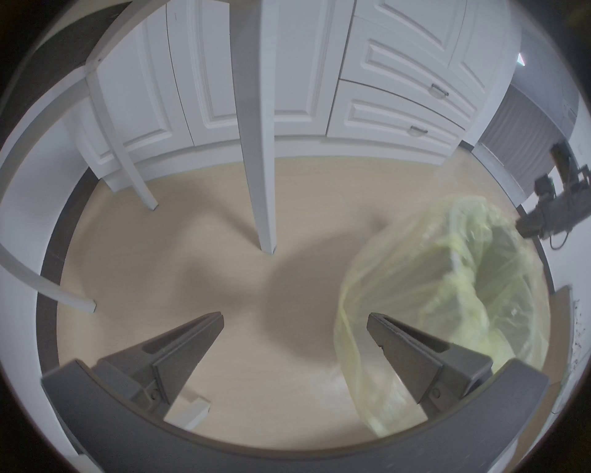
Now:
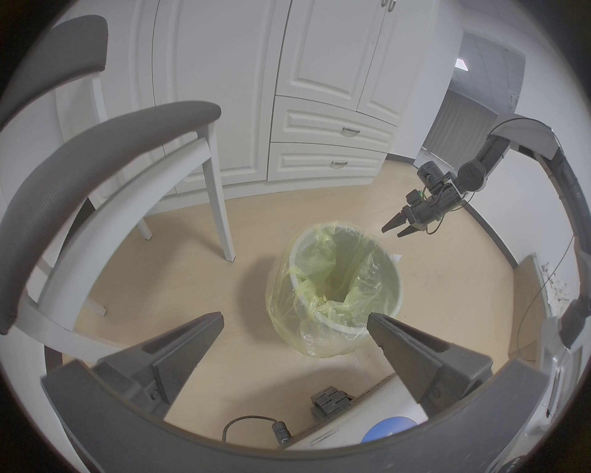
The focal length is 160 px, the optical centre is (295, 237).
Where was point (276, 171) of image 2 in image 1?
[341, 123]
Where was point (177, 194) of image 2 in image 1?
[196, 148]
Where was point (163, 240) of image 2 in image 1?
[171, 212]
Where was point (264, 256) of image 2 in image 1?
[322, 250]
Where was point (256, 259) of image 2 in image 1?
[310, 253]
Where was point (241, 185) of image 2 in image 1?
[288, 139]
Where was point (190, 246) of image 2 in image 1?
[209, 222]
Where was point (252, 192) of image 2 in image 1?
[303, 151]
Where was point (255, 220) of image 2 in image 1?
[307, 190]
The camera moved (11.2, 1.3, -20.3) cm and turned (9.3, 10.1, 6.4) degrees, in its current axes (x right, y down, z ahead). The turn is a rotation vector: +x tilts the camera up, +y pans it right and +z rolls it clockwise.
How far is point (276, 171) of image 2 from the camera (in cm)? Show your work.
Match in image 1: (341, 123)
Lens distortion: too large to triangulate
Estimated depth ≈ 69.9 cm
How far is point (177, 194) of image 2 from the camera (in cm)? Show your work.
Match in image 1: (196, 148)
Lens distortion: too large to triangulate
Estimated depth ≈ 57.1 cm
